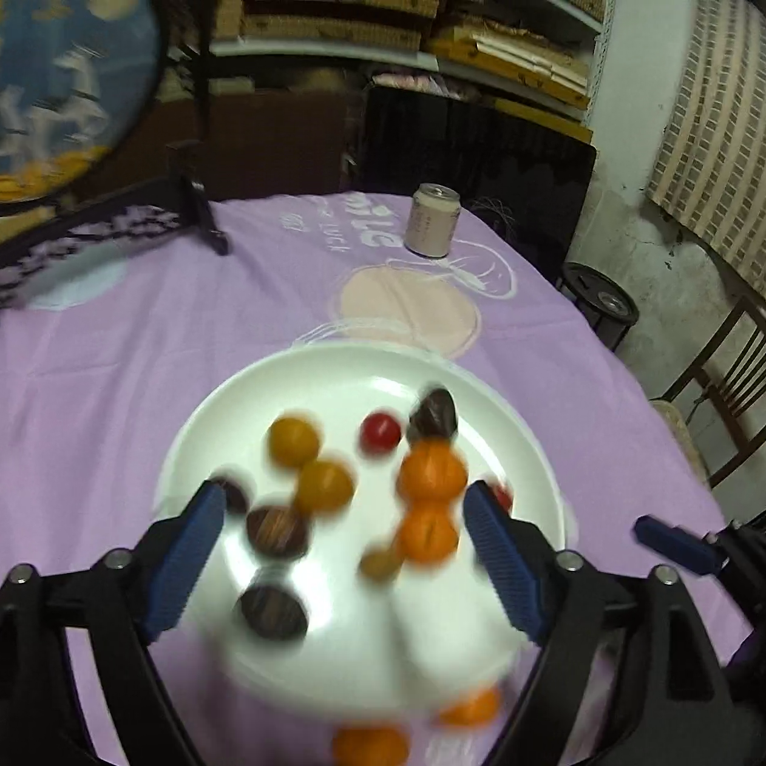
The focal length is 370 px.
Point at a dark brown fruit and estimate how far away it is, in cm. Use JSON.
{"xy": [434, 417], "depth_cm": 24.1}
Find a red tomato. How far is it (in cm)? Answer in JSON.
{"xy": [380, 431], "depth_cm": 24.6}
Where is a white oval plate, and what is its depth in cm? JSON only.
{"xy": [418, 642], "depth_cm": 17.6}
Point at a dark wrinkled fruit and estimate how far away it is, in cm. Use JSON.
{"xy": [273, 615], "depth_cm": 16.0}
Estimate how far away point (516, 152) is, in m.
0.98
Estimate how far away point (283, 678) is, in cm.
14.1
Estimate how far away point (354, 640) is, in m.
0.17
